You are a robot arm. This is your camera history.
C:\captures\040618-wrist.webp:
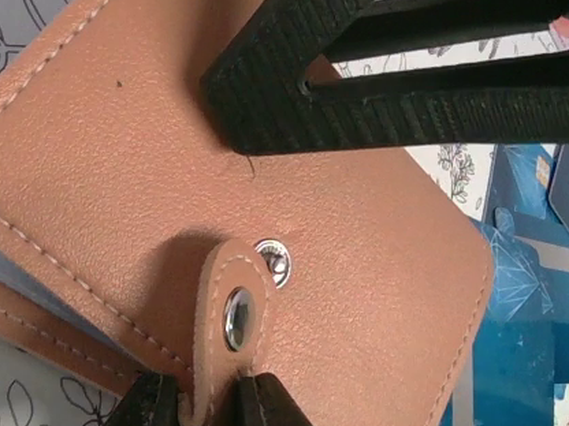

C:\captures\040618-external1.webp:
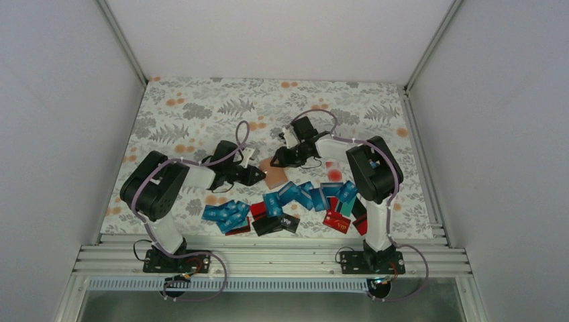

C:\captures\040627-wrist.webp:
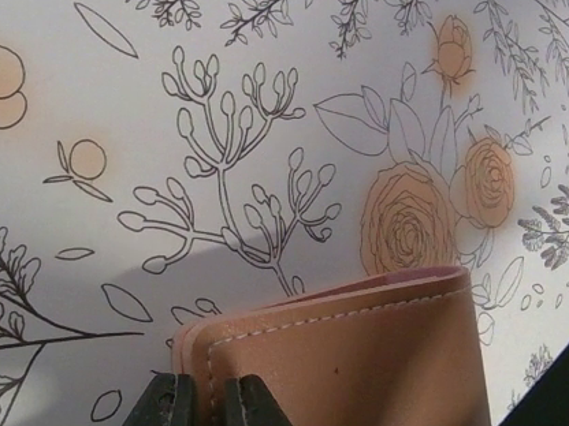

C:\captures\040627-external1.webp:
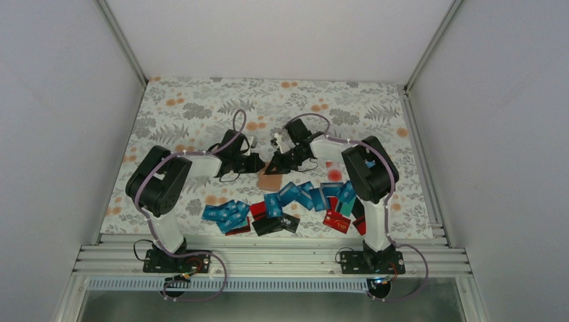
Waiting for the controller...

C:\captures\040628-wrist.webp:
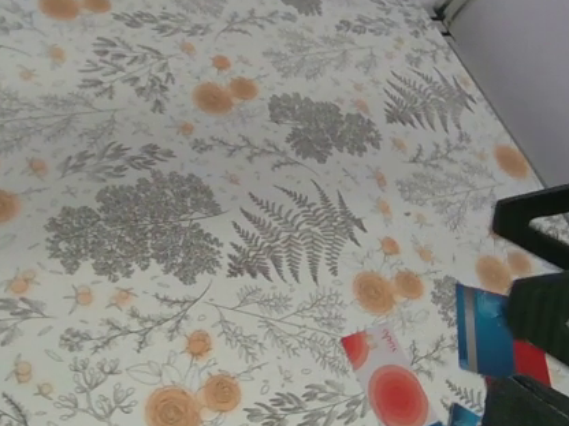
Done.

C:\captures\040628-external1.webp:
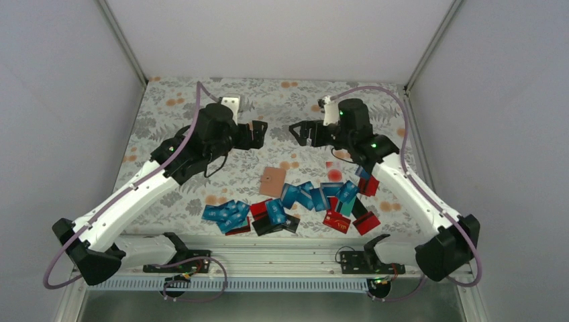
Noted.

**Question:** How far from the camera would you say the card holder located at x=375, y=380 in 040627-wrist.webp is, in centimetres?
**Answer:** ~11.3 centimetres

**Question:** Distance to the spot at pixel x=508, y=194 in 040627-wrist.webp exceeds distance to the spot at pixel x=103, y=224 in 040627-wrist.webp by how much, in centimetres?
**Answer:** ~9.1 centimetres

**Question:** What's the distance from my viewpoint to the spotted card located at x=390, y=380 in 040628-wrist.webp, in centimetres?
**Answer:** ~50.2 centimetres

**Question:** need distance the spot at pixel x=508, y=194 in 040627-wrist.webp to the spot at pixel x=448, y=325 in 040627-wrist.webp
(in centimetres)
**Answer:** ~7.7 centimetres

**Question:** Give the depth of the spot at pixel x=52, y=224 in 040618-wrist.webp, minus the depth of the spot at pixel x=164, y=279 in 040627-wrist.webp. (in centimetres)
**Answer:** -2.8 centimetres

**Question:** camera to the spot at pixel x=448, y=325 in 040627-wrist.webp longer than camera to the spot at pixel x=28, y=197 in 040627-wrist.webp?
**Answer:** yes

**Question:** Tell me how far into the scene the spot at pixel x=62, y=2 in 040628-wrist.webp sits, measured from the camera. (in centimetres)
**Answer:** ~56.4 centimetres

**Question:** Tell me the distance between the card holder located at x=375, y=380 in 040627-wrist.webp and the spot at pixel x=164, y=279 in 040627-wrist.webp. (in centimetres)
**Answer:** ~4.3 centimetres

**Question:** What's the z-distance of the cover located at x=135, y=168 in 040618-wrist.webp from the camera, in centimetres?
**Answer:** ~8.6 centimetres

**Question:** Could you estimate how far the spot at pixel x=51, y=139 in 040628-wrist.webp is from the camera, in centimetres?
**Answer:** ~47.7 centimetres

